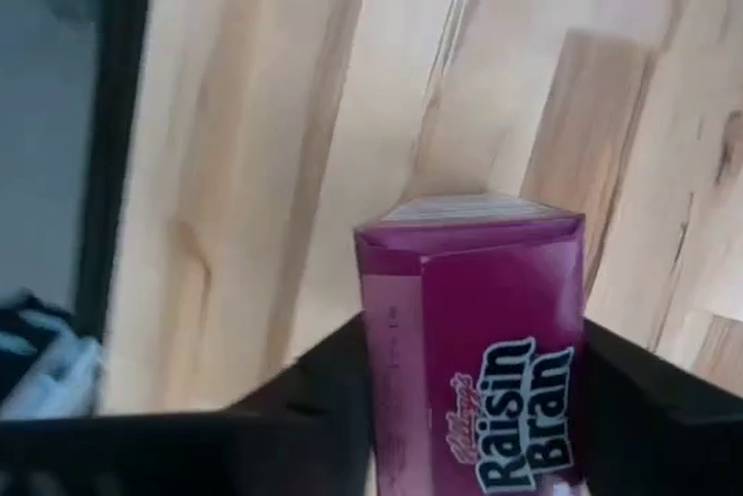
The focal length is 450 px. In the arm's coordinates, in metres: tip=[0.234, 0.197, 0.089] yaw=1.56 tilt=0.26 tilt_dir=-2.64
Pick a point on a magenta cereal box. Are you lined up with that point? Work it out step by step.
Magenta cereal box: pixel (472, 343)
Where the gripper would land: (471, 326)
Offset right in the picture ≈ 0.001 m
Offset up in the picture ≈ 0.008 m, ignoring height (the point only appears below the landing spot because of the viewpoint)
Picture right, in the arm's axes = (cos(yaw), sin(yaw)) = (cos(1.56), sin(1.56)) = (0.011, 1.000)
Picture up, in the arm's axes = (-sin(yaw), cos(yaw)) = (-1.000, 0.011)
Move = offset right × picture right + offset up × picture up = 0.001 × (0.011, 1.000) + 0.008 × (-1.000, 0.011) = (-0.008, 0.001) m
Goal = tip + move = (0.234, 0.197) + (-0.008, 0.001) = (0.226, 0.198) m
Length of the move = √((-0.008)² + 0.001²) = 0.008 m
Lined up (within 0.02 m)? 0.008 < 0.02, so yes
